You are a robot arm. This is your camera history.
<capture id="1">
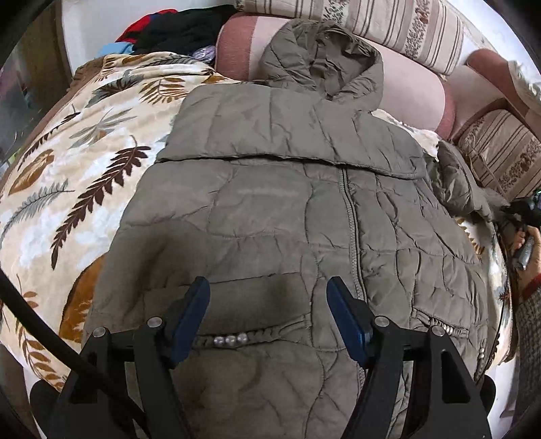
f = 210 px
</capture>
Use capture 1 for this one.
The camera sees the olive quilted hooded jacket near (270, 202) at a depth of 212 mm.
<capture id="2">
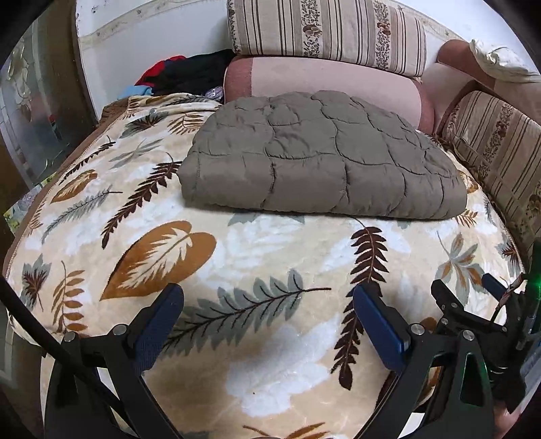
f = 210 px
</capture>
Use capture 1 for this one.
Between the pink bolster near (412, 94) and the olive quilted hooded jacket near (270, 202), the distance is 594 mm.
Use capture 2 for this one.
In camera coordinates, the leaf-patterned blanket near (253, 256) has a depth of 257 mm.
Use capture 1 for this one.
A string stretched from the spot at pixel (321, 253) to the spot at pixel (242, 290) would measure 82 mm.
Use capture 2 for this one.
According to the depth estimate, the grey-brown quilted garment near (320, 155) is 252 mm from the camera.
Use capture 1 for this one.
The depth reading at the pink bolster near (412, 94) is 413 mm.
